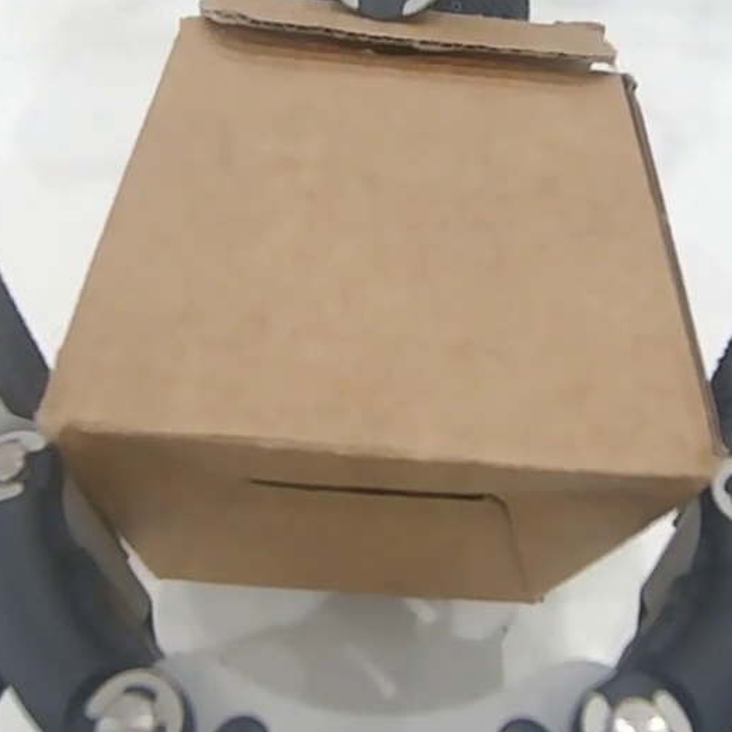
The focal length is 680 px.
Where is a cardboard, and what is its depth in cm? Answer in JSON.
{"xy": [382, 335], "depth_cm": 8.8}
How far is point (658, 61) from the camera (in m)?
0.25
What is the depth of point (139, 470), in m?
0.09
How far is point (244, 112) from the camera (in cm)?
10.8
